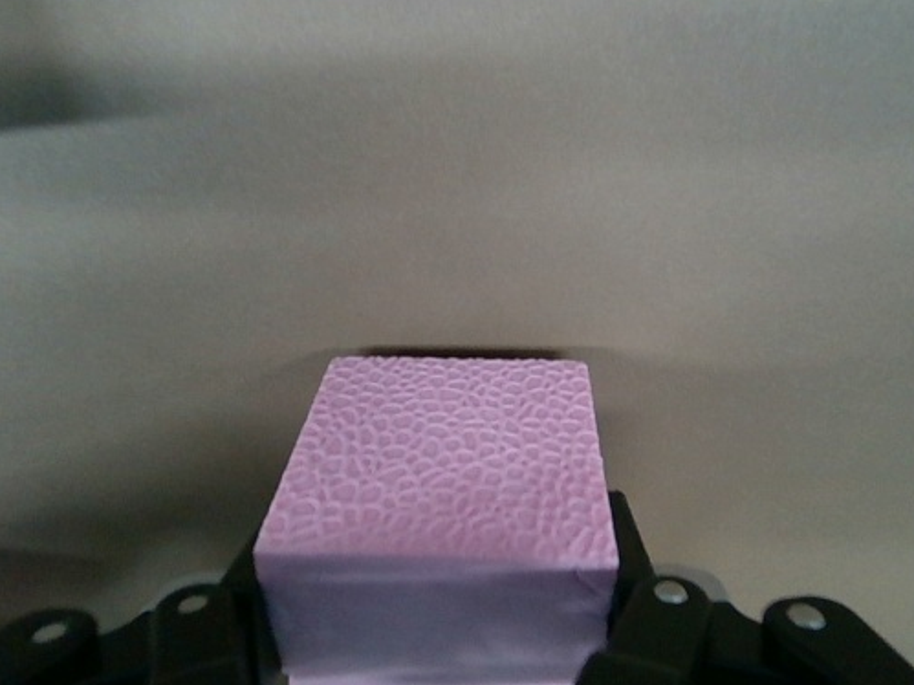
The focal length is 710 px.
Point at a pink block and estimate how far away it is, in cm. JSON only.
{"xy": [435, 550], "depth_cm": 11.7}
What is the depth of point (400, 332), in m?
0.165
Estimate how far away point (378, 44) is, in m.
0.144
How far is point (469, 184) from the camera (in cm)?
15.4
